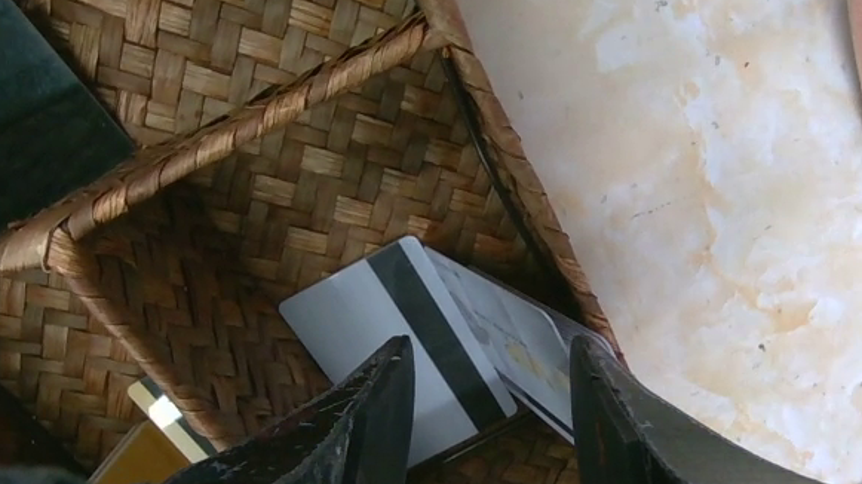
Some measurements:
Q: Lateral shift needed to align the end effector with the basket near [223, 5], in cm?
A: Left: 7.9 centimetres
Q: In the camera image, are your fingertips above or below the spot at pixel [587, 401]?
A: Above
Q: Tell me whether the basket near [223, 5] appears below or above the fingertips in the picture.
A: Above
